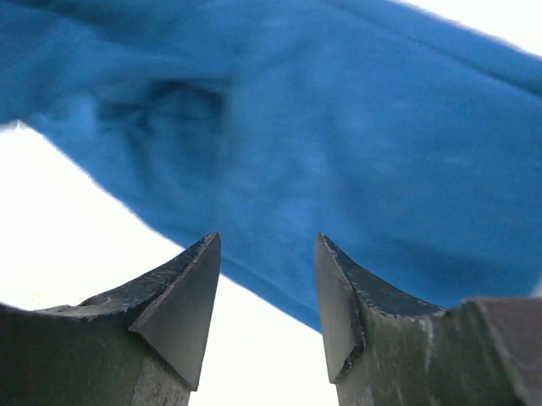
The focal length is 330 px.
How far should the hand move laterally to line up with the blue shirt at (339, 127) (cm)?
Right 4.2 cm.

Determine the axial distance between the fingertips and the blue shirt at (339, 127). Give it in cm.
About 8.5 cm.

